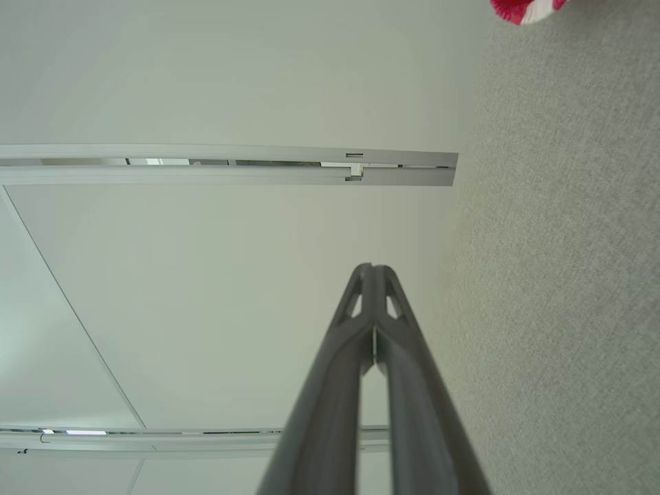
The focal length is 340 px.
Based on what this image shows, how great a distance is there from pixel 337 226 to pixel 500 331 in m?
0.334

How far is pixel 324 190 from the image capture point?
0.533m

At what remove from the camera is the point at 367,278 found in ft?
0.314

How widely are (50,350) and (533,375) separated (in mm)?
845

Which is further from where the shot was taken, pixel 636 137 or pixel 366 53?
pixel 366 53

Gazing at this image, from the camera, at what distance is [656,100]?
12.4 centimetres

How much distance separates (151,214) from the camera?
1.857ft

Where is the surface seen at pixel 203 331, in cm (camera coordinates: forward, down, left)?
(66.3, 15.6, 23.4)

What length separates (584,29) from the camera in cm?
16.5

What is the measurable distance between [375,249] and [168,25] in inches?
17.34

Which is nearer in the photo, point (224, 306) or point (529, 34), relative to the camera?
point (529, 34)

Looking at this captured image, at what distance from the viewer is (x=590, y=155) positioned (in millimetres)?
163

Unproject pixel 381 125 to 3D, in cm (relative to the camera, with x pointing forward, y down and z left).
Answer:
(49.2, -17.9, -7.4)

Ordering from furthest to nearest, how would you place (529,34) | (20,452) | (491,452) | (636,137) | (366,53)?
(20,452) → (366,53) → (491,452) → (529,34) → (636,137)

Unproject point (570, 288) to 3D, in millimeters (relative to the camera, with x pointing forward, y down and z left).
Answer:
(181, 23, -135)

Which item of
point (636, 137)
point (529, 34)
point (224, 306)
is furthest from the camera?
point (224, 306)

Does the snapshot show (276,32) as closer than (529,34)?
No

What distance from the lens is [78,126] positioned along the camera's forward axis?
52.5 cm

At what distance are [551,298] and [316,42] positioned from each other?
42.3 cm

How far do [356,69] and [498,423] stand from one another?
44.6 cm

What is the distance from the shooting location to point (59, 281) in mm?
631

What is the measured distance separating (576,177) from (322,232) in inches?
16.39

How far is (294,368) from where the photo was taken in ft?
2.281
